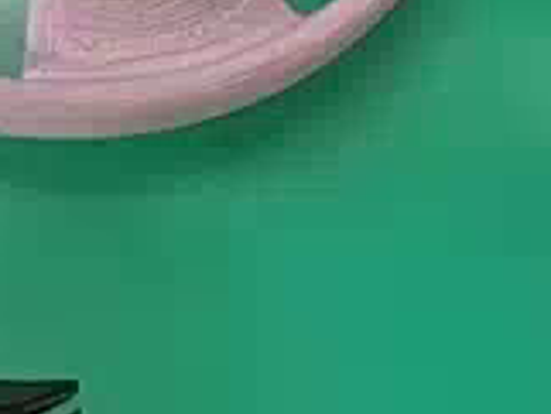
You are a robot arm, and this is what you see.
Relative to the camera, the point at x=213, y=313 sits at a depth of 0.284 meters.
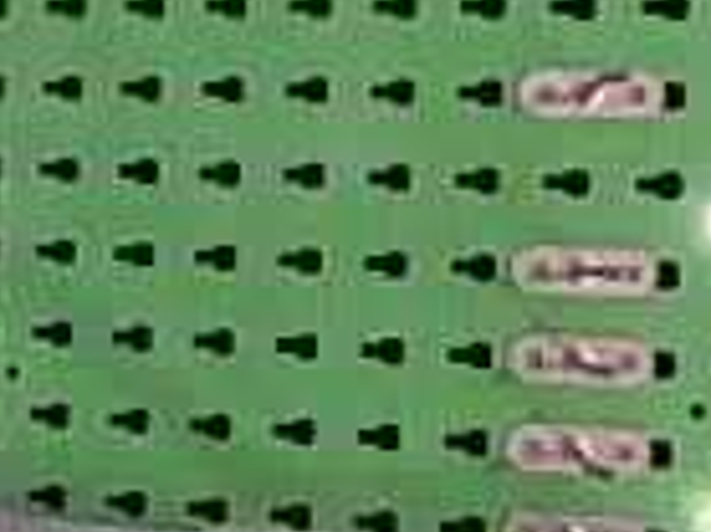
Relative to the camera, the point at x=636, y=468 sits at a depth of 0.619 meters.
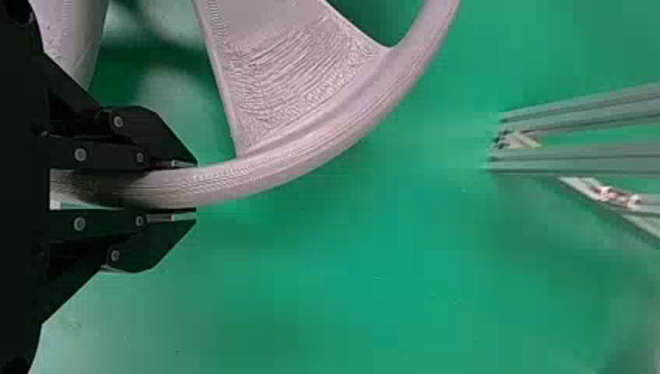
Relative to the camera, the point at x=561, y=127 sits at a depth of 0.273 meters.
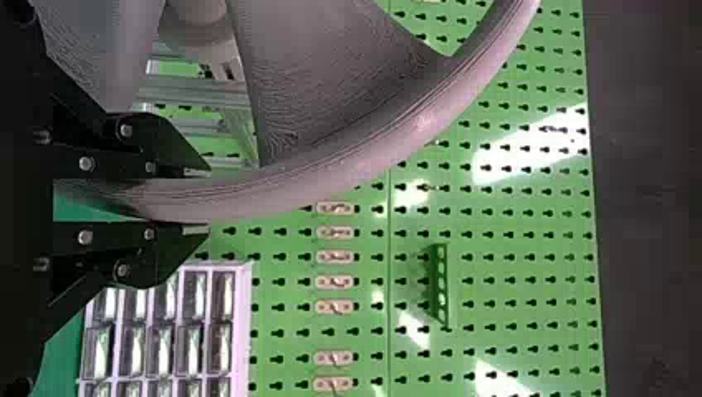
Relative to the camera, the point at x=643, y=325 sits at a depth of 0.907 meters.
